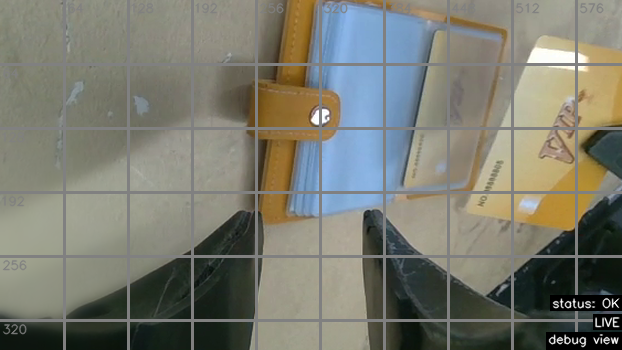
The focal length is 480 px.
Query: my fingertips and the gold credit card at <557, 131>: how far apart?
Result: 11.5 cm
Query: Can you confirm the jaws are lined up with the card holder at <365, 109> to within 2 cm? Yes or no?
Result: no
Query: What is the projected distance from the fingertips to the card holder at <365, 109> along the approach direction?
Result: 7.6 cm
